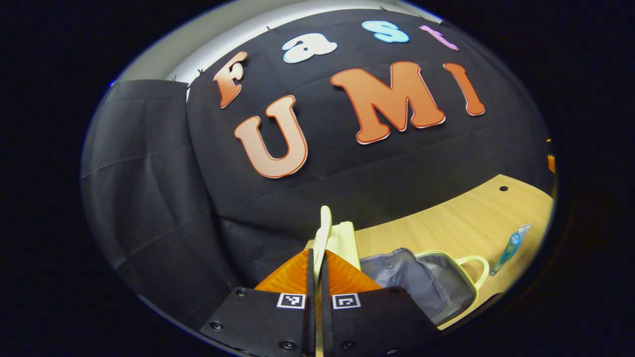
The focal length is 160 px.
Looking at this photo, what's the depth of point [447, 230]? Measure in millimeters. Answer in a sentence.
Point [447, 230] lies at roughly 425 mm from the camera.
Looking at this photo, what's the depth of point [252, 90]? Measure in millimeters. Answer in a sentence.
Point [252, 90] lies at roughly 561 mm from the camera.
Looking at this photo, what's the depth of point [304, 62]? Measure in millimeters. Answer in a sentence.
Point [304, 62] lies at roughly 473 mm from the camera.
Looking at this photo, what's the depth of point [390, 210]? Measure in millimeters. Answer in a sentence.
Point [390, 210] lies at roughly 646 mm from the camera.
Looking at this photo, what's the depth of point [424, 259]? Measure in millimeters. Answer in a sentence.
Point [424, 259] lies at roughly 317 mm from the camera.
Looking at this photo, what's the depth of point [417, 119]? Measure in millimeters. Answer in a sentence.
Point [417, 119] lies at roughly 466 mm from the camera.
